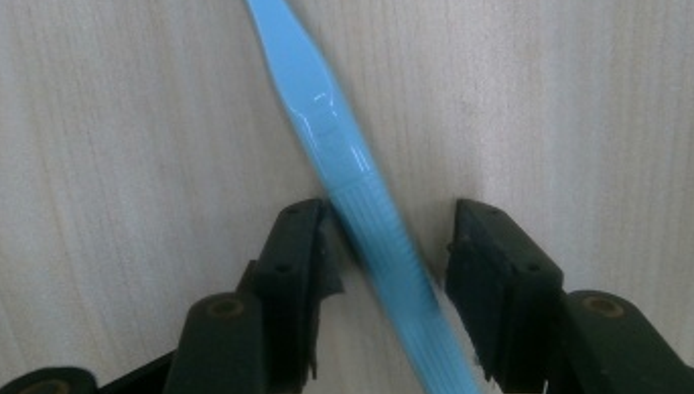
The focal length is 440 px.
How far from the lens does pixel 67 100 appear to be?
10.4 cm

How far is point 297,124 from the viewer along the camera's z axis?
105 mm

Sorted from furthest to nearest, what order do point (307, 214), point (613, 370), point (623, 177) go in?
point (623, 177)
point (307, 214)
point (613, 370)

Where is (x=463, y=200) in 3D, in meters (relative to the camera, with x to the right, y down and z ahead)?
(0.029, 0.001, 0.110)

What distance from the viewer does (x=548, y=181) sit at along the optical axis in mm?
112

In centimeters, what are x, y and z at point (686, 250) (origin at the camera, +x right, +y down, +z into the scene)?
(9.2, 1.5, 11.8)

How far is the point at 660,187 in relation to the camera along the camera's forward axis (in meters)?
0.112

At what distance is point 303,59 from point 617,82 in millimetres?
75

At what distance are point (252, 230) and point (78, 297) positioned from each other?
53mm

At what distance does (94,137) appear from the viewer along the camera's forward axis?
0.351ft

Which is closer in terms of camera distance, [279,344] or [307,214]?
[279,344]

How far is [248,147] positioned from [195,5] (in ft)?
0.110

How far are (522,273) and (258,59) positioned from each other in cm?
7.3

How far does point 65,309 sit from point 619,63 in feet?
0.511

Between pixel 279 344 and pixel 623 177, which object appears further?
pixel 623 177

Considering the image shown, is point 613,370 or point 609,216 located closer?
point 613,370

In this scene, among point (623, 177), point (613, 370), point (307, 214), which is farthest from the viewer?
point (623, 177)

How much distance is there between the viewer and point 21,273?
0.117m

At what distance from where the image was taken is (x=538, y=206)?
0.372ft

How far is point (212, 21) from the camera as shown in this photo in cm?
10.0

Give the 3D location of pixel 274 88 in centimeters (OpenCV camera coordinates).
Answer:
(-1.7, -2.5, 10.4)

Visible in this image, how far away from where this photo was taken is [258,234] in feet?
0.377

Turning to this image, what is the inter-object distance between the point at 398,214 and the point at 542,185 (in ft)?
0.122
